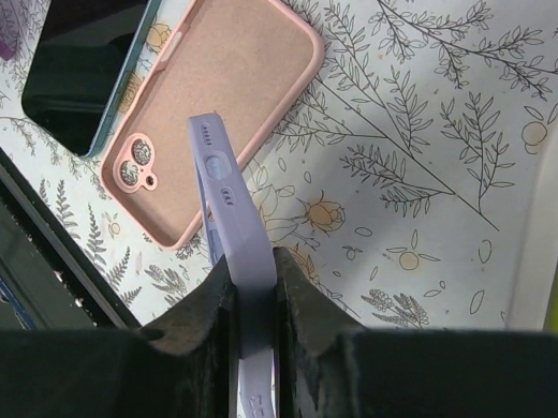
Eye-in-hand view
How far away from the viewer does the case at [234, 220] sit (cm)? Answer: 11.4 cm.
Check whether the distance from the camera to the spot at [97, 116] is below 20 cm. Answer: No.
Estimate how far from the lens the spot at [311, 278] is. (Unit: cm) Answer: 22.9 cm.
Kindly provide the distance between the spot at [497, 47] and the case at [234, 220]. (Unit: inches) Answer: 5.5 in.
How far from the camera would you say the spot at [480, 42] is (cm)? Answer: 17.9 cm.
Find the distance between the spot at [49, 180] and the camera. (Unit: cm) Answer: 29.6 cm.
